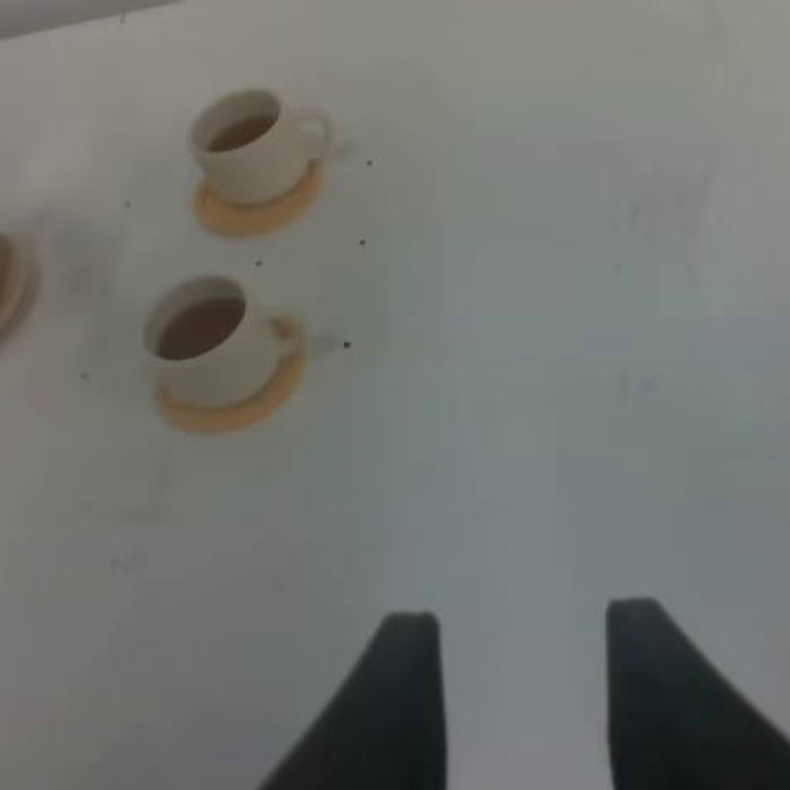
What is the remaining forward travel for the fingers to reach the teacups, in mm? 373 millimetres.
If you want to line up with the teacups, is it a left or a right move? Left.
